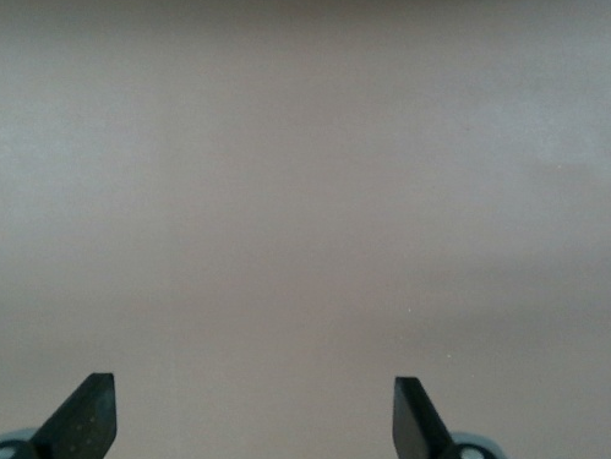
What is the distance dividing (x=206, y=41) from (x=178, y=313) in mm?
338

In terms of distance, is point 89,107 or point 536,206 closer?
point 89,107

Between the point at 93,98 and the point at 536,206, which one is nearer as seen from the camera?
the point at 93,98

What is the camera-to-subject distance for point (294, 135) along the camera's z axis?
0.581m

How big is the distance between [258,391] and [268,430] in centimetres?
5.2

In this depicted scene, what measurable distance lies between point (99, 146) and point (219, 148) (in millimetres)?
147

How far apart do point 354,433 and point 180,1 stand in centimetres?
58.0

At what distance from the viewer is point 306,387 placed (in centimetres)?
60.4

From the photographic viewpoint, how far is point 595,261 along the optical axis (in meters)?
0.614

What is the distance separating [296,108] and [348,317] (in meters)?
0.268

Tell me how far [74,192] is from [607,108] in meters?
0.676

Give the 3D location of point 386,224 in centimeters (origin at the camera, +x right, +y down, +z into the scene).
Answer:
(10.0, -0.6, 59.5)

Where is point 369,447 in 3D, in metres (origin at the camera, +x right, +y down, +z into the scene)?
(0.081, 0.277, 0.613)

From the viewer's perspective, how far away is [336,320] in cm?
60.1

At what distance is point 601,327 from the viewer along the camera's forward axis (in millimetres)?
620

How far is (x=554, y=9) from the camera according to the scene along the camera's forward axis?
0.587m

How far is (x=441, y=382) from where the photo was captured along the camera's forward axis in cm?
61.3

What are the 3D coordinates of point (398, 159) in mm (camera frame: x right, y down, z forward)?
(115, -87, 590)

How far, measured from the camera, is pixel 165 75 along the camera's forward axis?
566mm

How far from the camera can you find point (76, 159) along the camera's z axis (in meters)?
0.567
